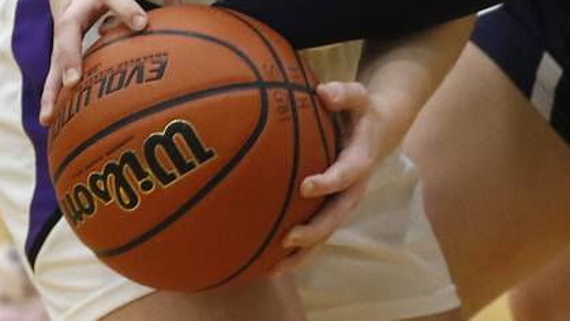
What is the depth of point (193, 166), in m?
4.111
